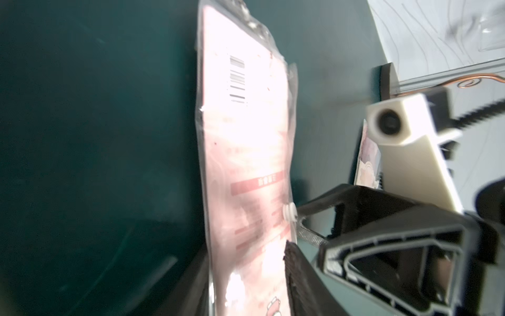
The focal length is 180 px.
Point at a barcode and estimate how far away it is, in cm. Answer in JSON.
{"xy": [237, 65], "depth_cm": 9.5}
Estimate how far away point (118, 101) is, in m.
0.067
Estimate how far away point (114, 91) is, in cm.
6.6
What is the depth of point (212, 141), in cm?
8.3
